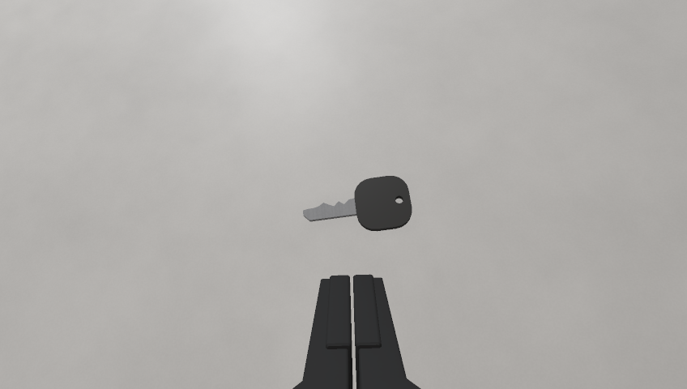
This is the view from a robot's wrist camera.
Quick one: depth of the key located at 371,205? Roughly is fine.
20 cm
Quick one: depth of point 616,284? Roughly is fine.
18 cm
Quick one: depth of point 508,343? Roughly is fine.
18 cm
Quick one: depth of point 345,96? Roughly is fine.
23 cm
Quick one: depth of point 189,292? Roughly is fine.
20 cm
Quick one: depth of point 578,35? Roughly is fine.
23 cm
